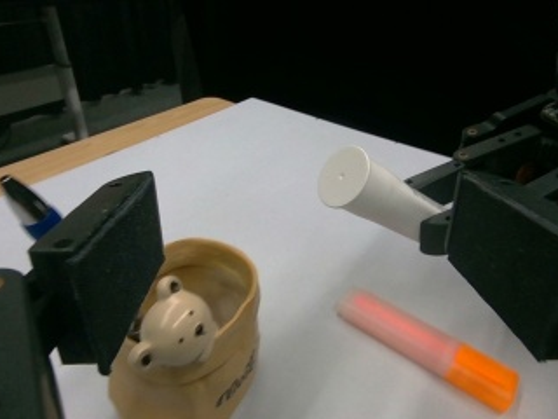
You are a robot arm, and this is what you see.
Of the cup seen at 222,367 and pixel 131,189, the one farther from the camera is the cup seen at 222,367.
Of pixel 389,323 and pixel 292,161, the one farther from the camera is pixel 292,161.
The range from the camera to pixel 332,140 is 511 mm.
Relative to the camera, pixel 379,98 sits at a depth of 914 mm.
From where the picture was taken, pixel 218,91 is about 1408 mm away.
